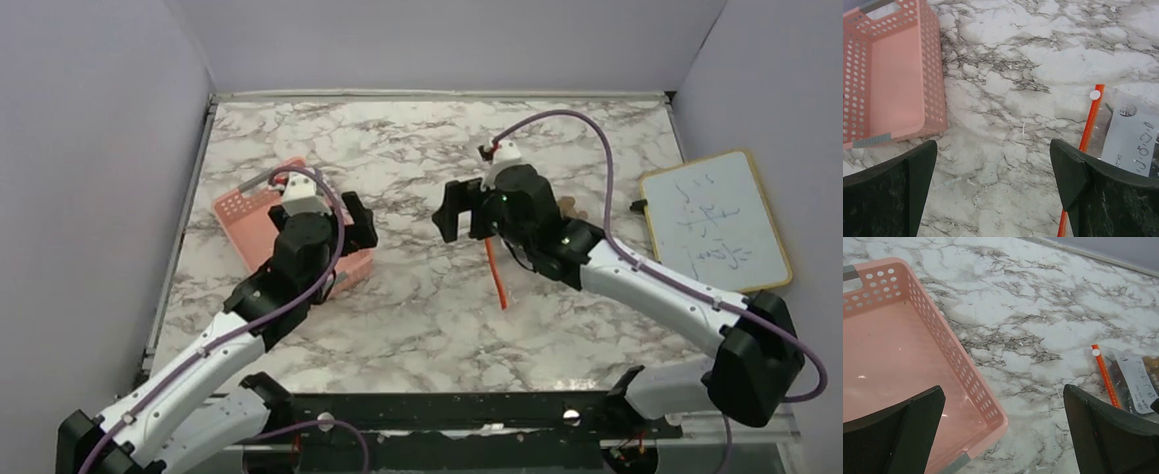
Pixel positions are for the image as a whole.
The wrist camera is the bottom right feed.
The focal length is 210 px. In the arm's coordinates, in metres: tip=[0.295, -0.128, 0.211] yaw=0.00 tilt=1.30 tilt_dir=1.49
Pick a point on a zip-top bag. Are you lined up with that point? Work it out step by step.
Zip-top bag: at (1138, 382)
Where the gripper would land if lowered vertically: (971, 424)
Gap right in the picture: about 0.303 m
Gap up in the picture: about 0.080 m
Picture right, in the arm's axes = (cos(yaw), sin(yaw)) = (cos(0.00), sin(0.00)) = (1.000, 0.000)
Picture up, in the arm's axes = (-sin(yaw), cos(yaw)) = (0.000, 1.000)
Move = gap right * picture right + gap up * picture up = 0.303 * (1.000, 0.000) + 0.080 * (0.000, 1.000) = (0.303, 0.080) m
Target = tip + move = (0.295, -0.128) + (0.303, 0.080) = (0.598, -0.048) m
Length of the move = sqrt(0.303^2 + 0.080^2) = 0.313 m
Lined up (within 0.02 m)? 0.313 >= 0.02, so no
